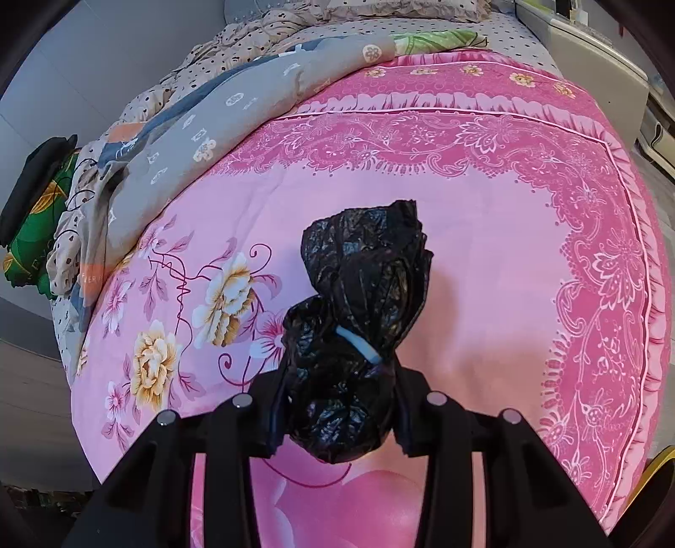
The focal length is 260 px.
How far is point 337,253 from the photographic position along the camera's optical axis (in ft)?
0.413

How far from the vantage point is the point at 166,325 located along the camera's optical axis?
0.268m

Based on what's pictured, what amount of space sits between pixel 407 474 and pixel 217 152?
1.586ft

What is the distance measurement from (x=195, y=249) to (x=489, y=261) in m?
0.326

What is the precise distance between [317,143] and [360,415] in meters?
0.320

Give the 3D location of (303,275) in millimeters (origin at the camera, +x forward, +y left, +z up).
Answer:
(232, 30, 11)

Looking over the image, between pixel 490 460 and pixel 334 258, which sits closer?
pixel 490 460

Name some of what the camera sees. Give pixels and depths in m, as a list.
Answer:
- black plastic bag [363,321]: 0.099 m

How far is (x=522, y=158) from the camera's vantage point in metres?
0.195

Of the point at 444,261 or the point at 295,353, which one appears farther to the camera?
the point at 444,261

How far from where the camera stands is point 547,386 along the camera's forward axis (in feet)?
0.426

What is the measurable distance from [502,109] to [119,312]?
62.8cm

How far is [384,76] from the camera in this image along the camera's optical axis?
331 mm

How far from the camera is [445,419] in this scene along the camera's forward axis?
6.7 cm

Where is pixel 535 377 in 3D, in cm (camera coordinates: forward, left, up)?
(13.7, -14.2, -6.4)

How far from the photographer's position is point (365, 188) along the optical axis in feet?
0.813

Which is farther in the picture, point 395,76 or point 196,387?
point 395,76

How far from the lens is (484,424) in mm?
67
